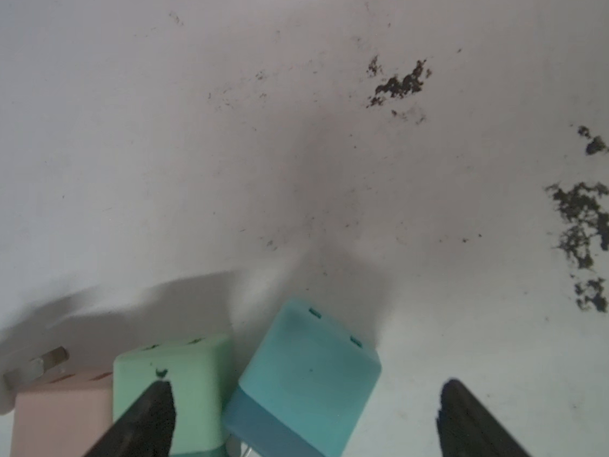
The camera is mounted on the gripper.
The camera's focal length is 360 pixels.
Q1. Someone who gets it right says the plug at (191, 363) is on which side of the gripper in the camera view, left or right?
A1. left

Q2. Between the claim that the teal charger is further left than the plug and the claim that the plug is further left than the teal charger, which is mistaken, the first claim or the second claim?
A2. the first claim

